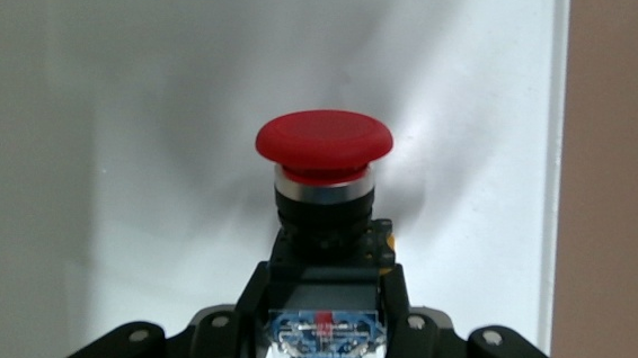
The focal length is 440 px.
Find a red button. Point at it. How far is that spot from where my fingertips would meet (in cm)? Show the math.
Where the fingertips would meet: at (332, 289), depth ≈ 16.4 cm
Red button: at (321, 146), depth ≈ 12.6 cm
Forward = object depth - fingertip depth = 12.6 - 16.4 = -3.8 cm
Right of the fingertips ≈ -0.1 cm
Down from the fingertips ≈ -5.5 cm
Total distance = sqrt(forward^2 + right^2 + down^2) = sqrt((-3.8)^2 + (-0.1)^2 + (-5.5)^2) = 6.7 cm
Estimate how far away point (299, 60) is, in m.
0.186
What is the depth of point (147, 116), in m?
0.188
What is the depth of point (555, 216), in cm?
20.0
